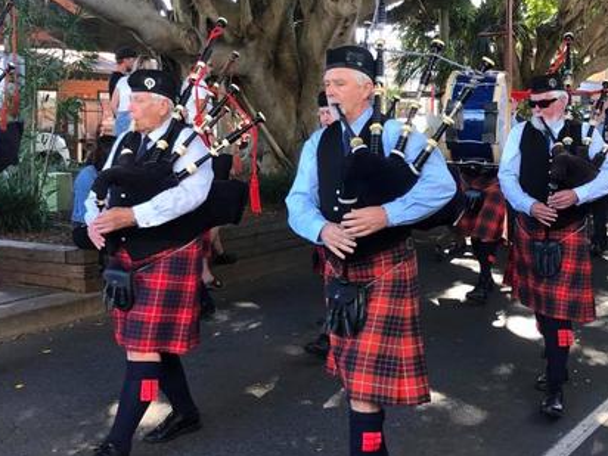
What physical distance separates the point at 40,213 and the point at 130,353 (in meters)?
4.79

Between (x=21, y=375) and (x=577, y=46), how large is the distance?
15653mm

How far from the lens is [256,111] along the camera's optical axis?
10.0m

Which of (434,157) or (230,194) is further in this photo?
(230,194)

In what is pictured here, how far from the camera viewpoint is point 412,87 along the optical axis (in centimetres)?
1957

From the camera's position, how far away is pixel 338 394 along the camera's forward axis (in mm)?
4717

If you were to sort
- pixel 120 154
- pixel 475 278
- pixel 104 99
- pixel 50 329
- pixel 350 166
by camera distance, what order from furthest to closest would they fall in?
pixel 104 99 > pixel 475 278 > pixel 50 329 > pixel 120 154 > pixel 350 166

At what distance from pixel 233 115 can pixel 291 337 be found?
4.05 m

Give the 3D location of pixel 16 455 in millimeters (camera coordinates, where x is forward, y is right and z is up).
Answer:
(3824, -1288, -1020)

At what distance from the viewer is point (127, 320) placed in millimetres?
3594

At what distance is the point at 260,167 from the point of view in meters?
11.1

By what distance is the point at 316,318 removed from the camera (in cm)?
656

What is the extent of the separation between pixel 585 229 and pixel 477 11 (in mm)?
12487

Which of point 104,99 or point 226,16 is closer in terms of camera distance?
point 226,16

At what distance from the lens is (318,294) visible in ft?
24.5

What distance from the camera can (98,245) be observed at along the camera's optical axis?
3622 millimetres

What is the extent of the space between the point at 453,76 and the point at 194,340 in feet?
19.0

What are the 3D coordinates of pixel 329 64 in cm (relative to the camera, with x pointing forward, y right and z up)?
(323, 10, 63)

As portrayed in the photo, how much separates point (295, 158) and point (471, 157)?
2.92 m

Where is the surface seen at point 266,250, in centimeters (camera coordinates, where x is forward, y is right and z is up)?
(847, -38, -22)

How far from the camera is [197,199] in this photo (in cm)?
355

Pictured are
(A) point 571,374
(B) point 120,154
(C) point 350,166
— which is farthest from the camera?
(A) point 571,374
